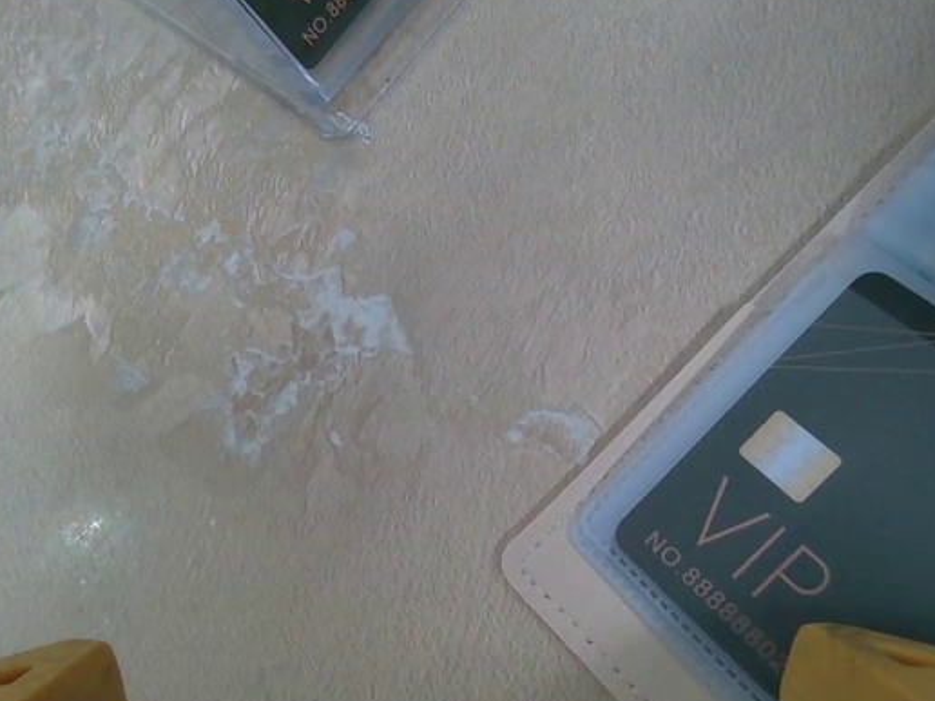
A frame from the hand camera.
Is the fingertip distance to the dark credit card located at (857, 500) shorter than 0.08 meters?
Yep
